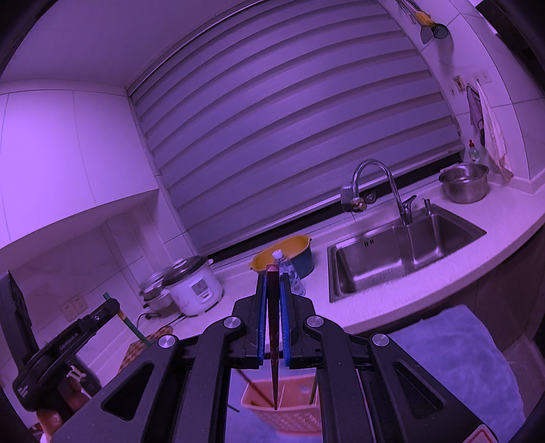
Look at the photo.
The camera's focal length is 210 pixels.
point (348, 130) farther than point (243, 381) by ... 0.389 m.
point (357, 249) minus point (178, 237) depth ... -0.295 m.
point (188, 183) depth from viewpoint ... 1.109 m.
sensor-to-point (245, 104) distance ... 0.914 m.
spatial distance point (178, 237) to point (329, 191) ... 0.898 m.
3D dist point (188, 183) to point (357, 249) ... 0.953 m.
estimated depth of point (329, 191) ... 0.976 m.
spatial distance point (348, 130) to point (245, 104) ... 0.518 m.
